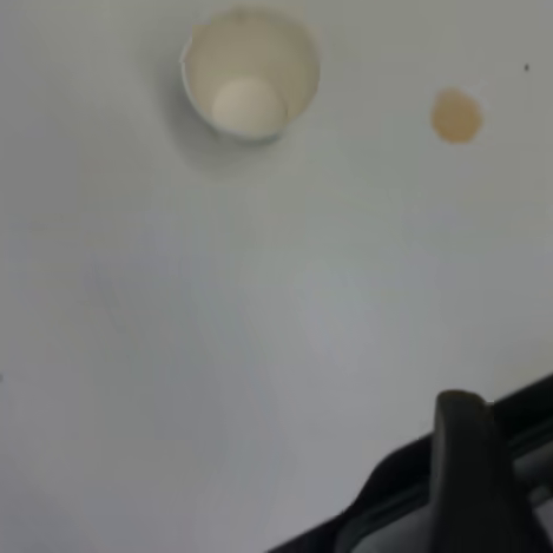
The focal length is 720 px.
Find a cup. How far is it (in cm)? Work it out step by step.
Location: (249, 60)
Edges: (204, 23), (296, 116)
Apparent span = √((296 - 204)² + (116 - 23)²) = 131 px
Real span ≈ 9.9 cm
Depth = focal length × real span / apparent span = 720 × 9.9 / 131 = 54.4 cm
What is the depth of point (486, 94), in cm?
60.6
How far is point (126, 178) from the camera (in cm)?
56.4
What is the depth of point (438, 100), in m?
0.600
